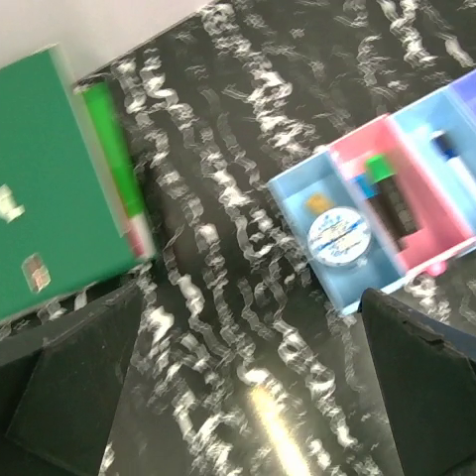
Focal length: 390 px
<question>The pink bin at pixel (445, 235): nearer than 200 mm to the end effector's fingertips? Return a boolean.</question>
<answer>false</answer>
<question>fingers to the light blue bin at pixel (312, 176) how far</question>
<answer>347 mm from the fingertips.</answer>
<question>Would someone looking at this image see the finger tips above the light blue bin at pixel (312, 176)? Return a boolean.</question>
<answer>False.</answer>
